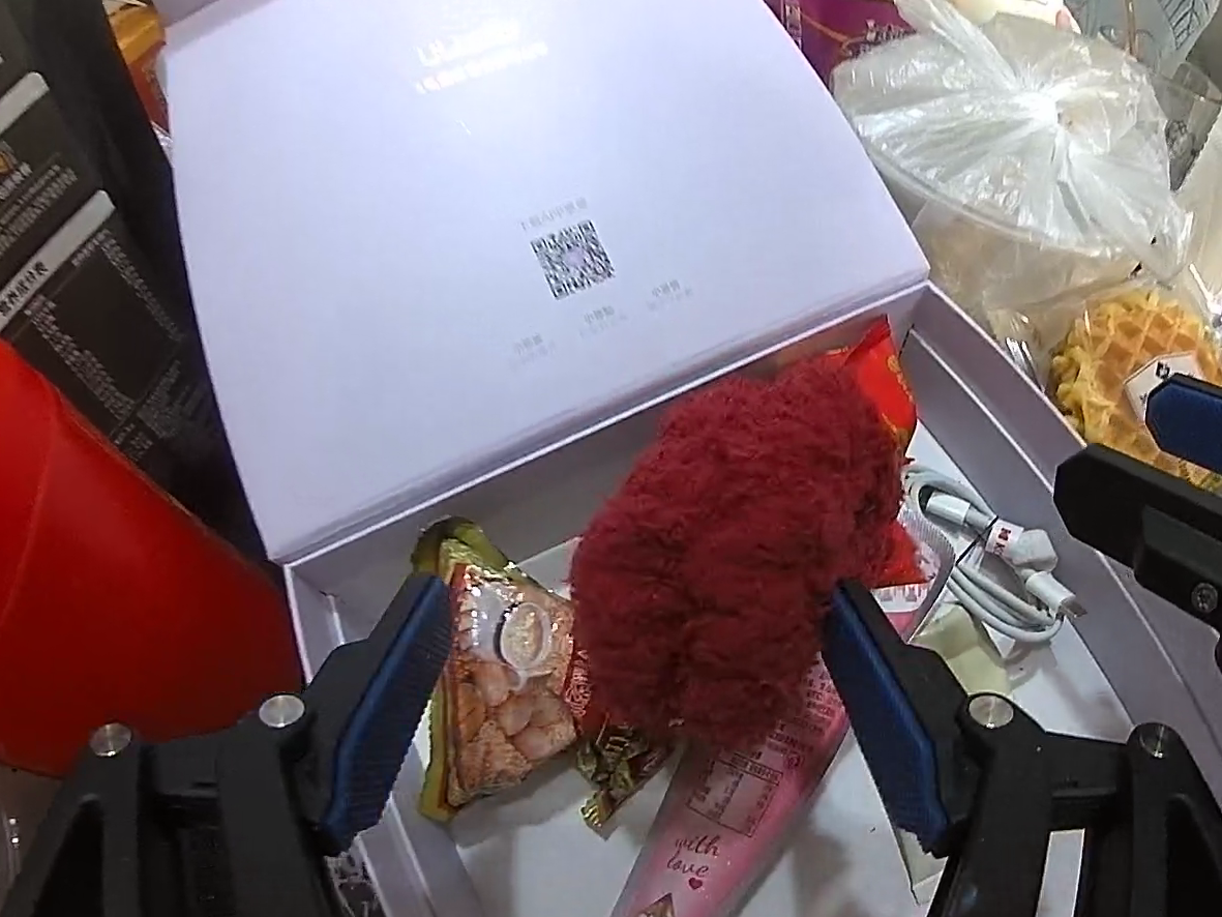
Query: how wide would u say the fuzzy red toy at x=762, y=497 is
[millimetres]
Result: Probably around 44 millimetres.
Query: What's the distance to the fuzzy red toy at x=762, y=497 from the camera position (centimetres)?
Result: That's 10.7 centimetres.
